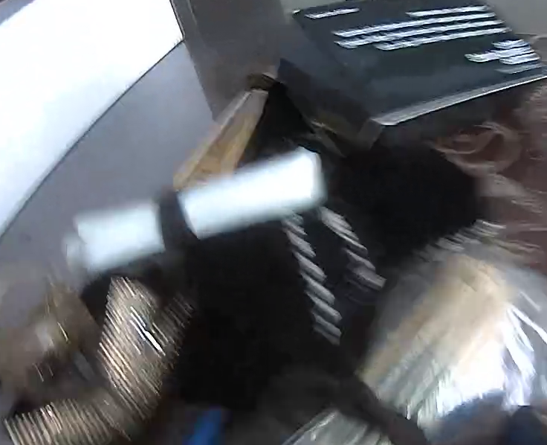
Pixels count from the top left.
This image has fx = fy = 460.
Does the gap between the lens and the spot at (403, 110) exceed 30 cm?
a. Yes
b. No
b
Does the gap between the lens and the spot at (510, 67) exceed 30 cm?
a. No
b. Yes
a
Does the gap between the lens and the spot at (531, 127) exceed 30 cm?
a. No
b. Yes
a
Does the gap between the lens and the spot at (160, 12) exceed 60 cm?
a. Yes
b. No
b
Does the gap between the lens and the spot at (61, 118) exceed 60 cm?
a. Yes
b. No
b
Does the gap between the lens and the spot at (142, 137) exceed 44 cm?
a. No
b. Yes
a
